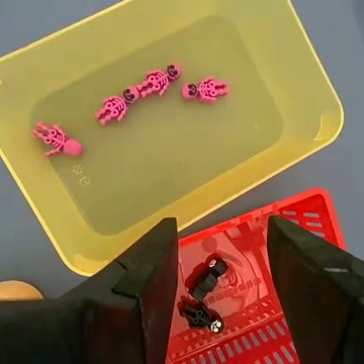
Question: Tell me whether the jaws would still fall short of the yellow tray at pixel 302,75 once pushed 8 centimeters along their axis. True or false?
Answer: True.

Question: Determine the left-right offset of the red basket at pixel 247,278 from the fingertips. Roughly is fine.
Answer: Right by 3 centimeters.

Question: If I wanted my jaws lined up with the yellow tray at pixel 302,75, how far would I slide sideways? Roughly is fine.
Answer: Right by 6 centimeters.

Question: Camera distance of the red basket at pixel 247,278? Roughly is fine.
Answer: Approximately 26 centimeters.

